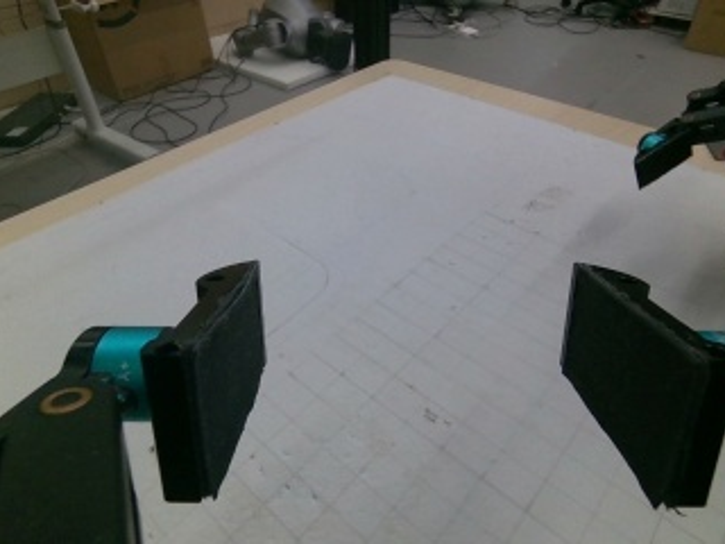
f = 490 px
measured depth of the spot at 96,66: 2.149 metres
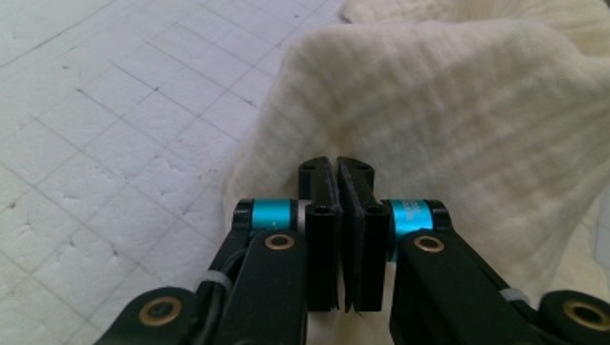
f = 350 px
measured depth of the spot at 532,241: 0.105 metres
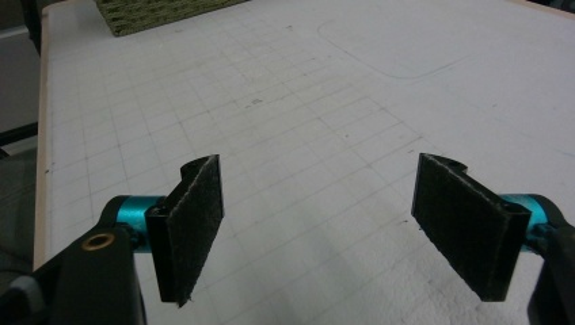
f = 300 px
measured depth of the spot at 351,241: 0.158 metres
